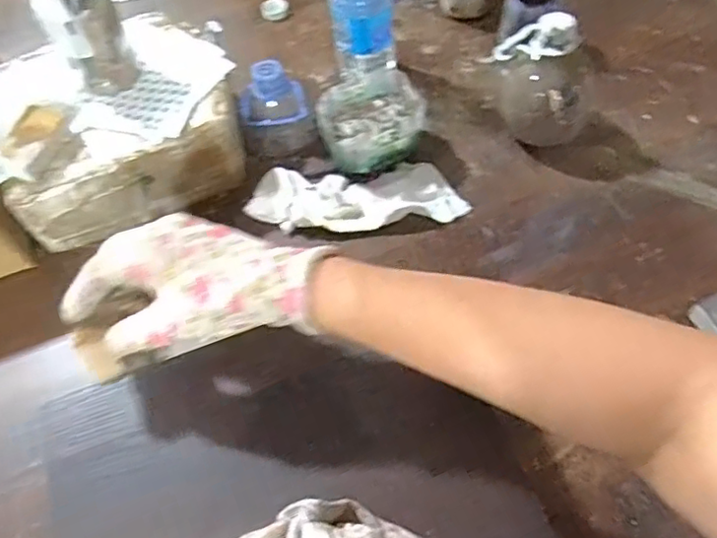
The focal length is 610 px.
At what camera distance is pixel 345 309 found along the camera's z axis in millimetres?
328

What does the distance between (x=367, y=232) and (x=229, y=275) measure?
0.982 ft

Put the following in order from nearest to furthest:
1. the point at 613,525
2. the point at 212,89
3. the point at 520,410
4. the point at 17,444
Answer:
1. the point at 520,410
2. the point at 613,525
3. the point at 17,444
4. the point at 212,89

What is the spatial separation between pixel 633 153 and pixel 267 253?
0.471m

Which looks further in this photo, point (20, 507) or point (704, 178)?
point (704, 178)

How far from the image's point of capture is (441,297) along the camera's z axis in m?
0.326

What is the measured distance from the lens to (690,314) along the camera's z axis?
55.3 centimetres

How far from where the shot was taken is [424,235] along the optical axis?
629 millimetres

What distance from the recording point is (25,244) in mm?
606

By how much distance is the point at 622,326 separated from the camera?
0.301 m

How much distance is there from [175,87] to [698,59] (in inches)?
23.08

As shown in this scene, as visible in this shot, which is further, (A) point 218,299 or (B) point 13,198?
(B) point 13,198

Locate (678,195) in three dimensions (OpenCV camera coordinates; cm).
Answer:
(32.6, -7.5, 62.4)

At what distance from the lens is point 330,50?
0.742 m

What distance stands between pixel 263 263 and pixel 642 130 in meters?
0.528

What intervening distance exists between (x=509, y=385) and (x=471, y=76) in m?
0.508

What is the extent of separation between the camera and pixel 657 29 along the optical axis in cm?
71.0

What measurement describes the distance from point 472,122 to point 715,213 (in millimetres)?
267

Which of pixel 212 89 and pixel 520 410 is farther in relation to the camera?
pixel 212 89

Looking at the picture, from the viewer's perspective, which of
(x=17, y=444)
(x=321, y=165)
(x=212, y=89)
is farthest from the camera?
(x=321, y=165)

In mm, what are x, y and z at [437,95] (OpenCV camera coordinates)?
(92, -201, 709)

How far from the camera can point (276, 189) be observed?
630 mm

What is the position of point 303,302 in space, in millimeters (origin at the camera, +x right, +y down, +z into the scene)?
(-29, 18, 328)
